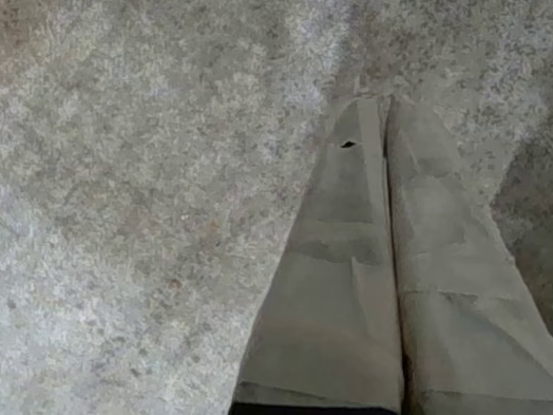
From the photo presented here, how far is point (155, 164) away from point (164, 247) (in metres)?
0.06

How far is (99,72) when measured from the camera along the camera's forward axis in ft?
1.55

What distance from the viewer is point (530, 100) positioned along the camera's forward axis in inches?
17.89

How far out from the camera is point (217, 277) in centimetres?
51.6

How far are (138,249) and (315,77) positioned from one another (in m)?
0.18

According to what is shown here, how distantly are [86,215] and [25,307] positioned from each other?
0.303 ft

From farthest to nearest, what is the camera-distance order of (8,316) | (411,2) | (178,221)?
(8,316) > (178,221) > (411,2)

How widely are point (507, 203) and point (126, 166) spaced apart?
0.27m

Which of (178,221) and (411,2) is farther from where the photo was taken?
(178,221)

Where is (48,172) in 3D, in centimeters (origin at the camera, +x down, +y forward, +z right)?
(-2.6, 49.9, -16.3)

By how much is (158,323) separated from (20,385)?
0.13 m

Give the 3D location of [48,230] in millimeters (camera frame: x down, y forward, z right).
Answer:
(16, 514, -167)

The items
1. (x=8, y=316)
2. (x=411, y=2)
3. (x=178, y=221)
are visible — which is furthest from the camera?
(x=8, y=316)

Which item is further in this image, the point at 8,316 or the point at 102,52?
the point at 8,316

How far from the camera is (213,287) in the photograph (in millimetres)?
519

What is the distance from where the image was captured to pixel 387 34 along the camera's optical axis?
0.45m

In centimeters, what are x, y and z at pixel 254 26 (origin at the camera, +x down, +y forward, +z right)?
(-12.2, 45.3, -1.4)

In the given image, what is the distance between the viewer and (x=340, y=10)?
445 millimetres

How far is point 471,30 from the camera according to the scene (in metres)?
0.44

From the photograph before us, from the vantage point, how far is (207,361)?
541mm

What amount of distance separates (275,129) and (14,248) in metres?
0.22

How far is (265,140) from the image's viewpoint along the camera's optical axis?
0.48m
